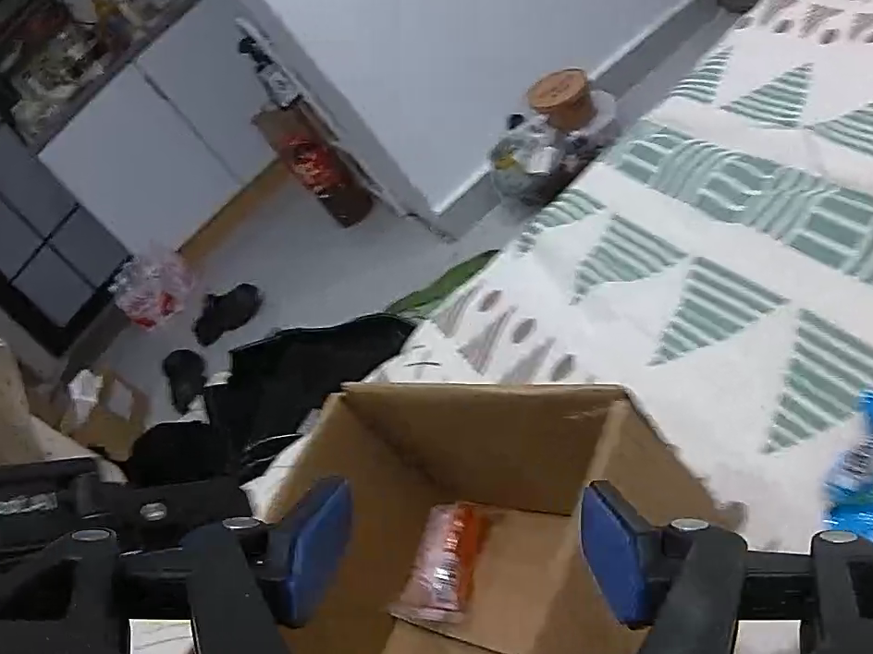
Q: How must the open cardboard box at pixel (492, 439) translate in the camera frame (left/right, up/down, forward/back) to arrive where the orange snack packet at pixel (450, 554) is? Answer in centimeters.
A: left: 1.8, down: 5.9, forward: 2.7
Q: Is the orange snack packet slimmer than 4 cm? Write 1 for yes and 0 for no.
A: 1
